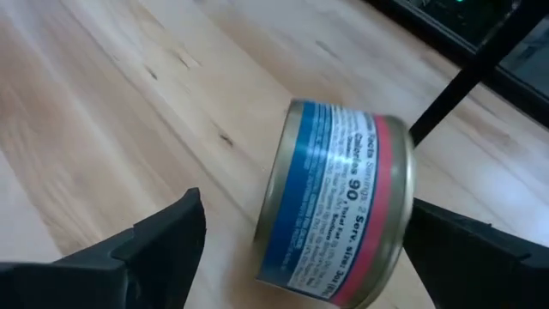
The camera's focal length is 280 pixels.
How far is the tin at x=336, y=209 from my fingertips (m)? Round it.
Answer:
From the fingertips, the distance to the tin comes to 0.03 m.
